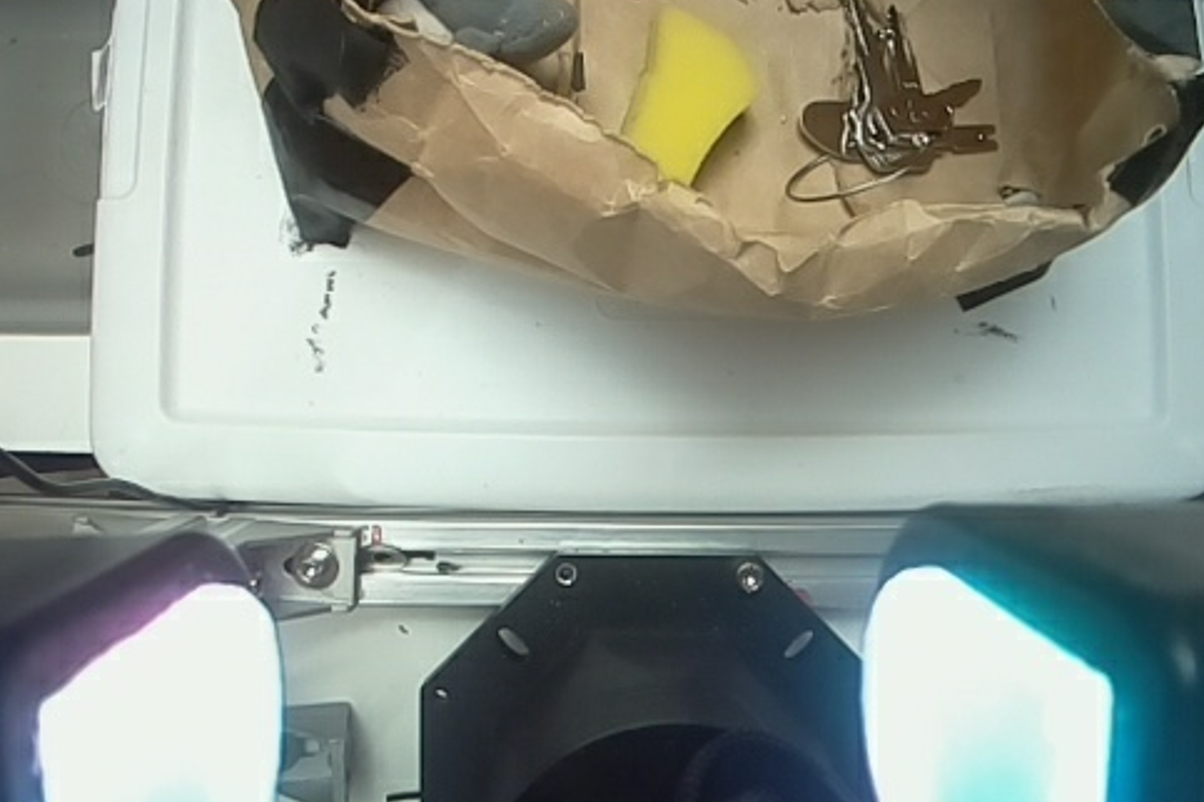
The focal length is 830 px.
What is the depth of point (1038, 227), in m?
0.18
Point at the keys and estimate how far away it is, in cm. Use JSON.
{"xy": [891, 108], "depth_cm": 29.1}
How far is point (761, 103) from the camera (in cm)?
30.3
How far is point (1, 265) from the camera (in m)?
0.32
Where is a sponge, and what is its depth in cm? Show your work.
Location: (686, 95)
Endpoints: (643, 72), (728, 129)
Span in the image = √((728 − 643)² + (129 − 72)²) = 102 px
Actual span ≈ 3.5 cm
Distance = focal length × actual span / span in the image = 830 × 3.5 / 102 = 28.5 cm
